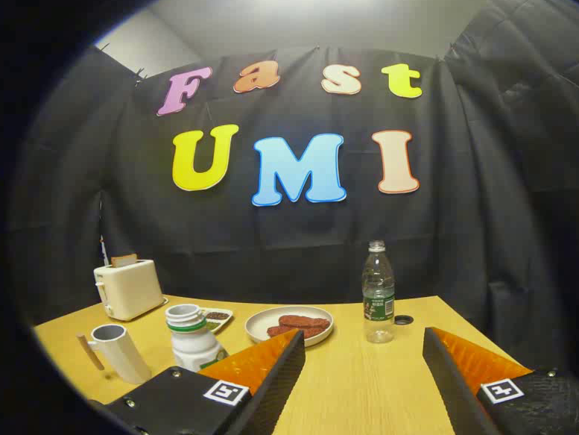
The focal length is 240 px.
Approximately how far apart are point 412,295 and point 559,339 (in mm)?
594

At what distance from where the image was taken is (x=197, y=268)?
0.945 m

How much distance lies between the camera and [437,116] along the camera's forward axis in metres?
0.795

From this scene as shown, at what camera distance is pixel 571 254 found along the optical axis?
31.6 cm

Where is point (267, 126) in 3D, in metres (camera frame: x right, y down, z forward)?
(-0.111, -0.418, 0.939)

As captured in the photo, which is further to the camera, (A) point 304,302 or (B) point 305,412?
(A) point 304,302

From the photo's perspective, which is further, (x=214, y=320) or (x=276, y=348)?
(x=214, y=320)

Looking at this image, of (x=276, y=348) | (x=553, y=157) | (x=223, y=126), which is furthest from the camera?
(x=223, y=126)

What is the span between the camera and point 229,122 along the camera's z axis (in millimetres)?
981

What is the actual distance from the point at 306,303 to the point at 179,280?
563mm

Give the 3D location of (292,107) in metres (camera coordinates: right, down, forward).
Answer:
(-0.022, -0.521, 0.930)

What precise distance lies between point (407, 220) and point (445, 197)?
0.183 metres

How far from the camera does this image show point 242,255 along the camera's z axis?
90.6 cm

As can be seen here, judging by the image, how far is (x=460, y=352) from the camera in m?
0.083

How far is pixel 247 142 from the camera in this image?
0.949 m

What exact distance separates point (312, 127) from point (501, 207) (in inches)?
30.34

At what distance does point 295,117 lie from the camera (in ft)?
3.023

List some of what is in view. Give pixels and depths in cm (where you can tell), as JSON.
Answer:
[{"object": "white cup", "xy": [121, 352]}, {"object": "toaster", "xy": [127, 287]}, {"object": "white jar", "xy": [192, 339]}, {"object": "small dish", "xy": [216, 318], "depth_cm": 56.9}, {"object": "clear plastic bottle", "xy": [378, 292]}, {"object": "wooden table", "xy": [361, 407], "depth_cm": 20.9}]
